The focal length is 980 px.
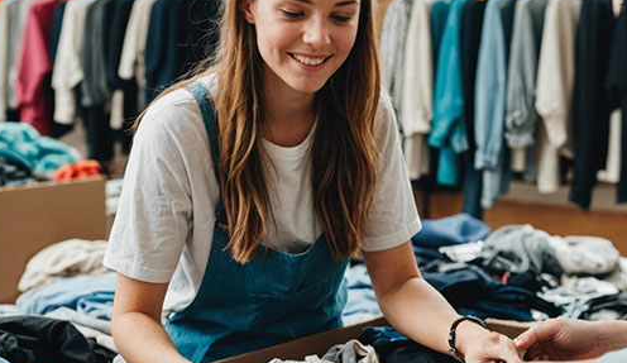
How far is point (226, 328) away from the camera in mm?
1751

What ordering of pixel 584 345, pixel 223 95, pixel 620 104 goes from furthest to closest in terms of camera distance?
pixel 620 104 > pixel 223 95 > pixel 584 345

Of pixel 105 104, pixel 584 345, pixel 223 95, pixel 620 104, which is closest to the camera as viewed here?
pixel 584 345

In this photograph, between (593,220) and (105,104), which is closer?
(593,220)

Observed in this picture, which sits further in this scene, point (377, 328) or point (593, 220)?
point (593, 220)

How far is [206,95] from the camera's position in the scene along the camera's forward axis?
1663 millimetres

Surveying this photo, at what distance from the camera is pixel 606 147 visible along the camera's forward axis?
4415 mm

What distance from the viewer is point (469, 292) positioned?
7.23ft

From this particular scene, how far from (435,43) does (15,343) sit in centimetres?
324

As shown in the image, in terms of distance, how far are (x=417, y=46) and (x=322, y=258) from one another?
3037mm

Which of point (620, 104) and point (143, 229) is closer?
point (143, 229)

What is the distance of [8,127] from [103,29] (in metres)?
2.17

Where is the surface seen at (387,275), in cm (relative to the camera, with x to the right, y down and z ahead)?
(14, 17, 179)

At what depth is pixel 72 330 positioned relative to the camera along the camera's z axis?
1.89 metres

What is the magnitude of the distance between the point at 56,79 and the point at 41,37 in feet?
1.07

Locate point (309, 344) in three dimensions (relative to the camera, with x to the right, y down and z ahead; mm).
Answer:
(-8, 291, 1738)

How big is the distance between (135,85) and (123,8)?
446 mm

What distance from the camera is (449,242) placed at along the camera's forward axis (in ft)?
9.21

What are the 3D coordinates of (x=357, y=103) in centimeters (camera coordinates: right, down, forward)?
(8, -14, 175)

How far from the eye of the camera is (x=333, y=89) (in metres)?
1.76

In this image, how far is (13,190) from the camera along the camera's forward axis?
3.07m

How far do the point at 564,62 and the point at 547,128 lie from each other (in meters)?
0.30

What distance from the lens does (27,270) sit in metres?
2.97
